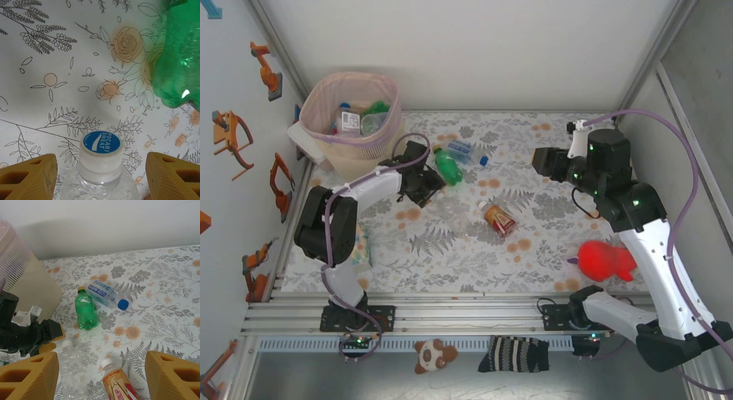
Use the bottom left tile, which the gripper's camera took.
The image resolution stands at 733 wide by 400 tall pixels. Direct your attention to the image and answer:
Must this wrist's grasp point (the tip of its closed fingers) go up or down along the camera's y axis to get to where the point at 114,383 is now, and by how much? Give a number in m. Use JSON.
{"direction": "down", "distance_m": 0.152}

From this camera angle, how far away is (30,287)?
51.2 centimetres

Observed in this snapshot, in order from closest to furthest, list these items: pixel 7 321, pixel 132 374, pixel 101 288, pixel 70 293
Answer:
pixel 7 321 → pixel 132 374 → pixel 101 288 → pixel 70 293

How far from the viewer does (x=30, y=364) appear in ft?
0.248

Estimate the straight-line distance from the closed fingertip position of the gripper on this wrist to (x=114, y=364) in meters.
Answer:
0.344

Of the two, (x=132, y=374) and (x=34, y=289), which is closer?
(x=132, y=374)

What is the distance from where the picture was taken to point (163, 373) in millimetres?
68

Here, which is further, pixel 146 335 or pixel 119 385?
pixel 146 335

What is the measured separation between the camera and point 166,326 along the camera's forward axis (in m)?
0.444

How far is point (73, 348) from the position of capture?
503 mm

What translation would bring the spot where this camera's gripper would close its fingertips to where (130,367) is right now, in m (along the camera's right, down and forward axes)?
(0.077, 0.141, 0.329)

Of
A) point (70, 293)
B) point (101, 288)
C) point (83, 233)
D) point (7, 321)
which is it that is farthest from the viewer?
point (83, 233)

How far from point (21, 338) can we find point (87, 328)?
0.198 metres

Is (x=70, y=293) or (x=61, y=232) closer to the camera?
(x=70, y=293)

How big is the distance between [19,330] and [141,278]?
400 mm

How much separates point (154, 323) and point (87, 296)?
0.738ft

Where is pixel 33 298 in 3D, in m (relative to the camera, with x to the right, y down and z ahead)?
(-0.216, -0.003, 0.534)

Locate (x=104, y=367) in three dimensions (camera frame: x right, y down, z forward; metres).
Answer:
(0.011, 0.166, 0.405)

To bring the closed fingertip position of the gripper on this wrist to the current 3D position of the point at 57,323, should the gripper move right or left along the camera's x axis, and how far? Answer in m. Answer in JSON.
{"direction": "left", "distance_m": 0.118}

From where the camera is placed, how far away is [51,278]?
23.42 inches

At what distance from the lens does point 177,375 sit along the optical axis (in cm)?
6.6

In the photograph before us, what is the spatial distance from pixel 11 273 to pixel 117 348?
0.361 meters

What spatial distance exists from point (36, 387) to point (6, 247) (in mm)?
452

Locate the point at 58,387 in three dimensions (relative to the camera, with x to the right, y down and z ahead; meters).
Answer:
(-0.118, 0.250, 0.465)

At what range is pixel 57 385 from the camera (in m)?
0.470

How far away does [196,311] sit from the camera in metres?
0.435

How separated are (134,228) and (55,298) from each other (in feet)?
1.307
